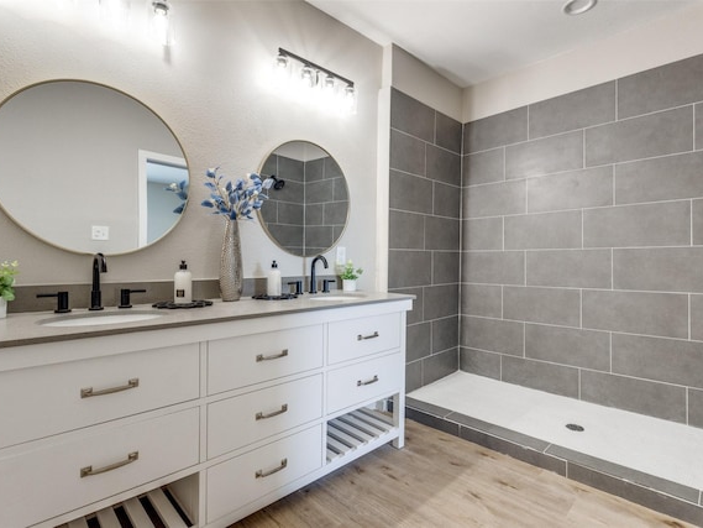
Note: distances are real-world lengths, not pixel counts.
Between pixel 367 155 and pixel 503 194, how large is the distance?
1196 millimetres

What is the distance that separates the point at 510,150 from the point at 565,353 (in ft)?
5.20

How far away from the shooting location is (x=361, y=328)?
1849 mm

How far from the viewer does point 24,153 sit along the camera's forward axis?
1.39 m

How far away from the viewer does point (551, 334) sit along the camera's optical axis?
9.13ft

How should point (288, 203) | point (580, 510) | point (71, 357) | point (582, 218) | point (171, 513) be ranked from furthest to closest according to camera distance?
point (582, 218) > point (288, 203) > point (580, 510) > point (171, 513) > point (71, 357)

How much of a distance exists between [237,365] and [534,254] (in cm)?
236

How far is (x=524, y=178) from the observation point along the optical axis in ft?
9.55

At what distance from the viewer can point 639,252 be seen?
2.40 metres

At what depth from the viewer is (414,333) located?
9.24 ft

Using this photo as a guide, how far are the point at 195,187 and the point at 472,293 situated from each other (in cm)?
232

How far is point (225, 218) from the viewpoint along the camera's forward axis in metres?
1.90

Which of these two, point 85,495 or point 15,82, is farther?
point 15,82

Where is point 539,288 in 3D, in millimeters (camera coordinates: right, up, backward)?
(1417, -186, -2846)

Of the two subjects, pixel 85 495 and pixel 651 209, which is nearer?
pixel 85 495

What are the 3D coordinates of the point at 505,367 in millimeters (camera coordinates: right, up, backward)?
(1231, -825, -3010)

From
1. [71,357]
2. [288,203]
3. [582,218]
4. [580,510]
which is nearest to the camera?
[71,357]

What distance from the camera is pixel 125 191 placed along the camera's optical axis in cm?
161

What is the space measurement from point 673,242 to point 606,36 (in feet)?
4.67

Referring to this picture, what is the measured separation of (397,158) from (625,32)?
1.66 metres

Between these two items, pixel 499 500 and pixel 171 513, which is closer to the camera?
pixel 171 513

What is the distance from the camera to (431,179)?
9.74 ft

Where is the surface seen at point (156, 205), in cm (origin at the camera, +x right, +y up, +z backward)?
(-85, 25, -168)
